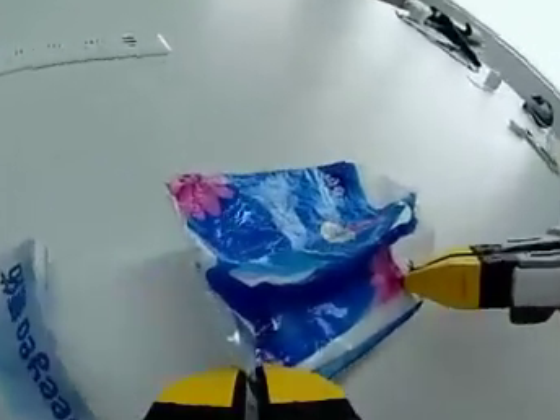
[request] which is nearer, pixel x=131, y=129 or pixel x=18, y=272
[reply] pixel x=18, y=272
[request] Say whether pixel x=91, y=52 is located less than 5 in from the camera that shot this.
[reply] No
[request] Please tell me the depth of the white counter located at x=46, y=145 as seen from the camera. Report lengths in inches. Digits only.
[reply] 7.6
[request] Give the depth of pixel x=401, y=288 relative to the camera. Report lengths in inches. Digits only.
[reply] 7.4
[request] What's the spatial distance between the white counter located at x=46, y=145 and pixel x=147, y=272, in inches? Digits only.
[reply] 4.8
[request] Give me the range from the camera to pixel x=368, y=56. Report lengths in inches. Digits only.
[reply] 21.3
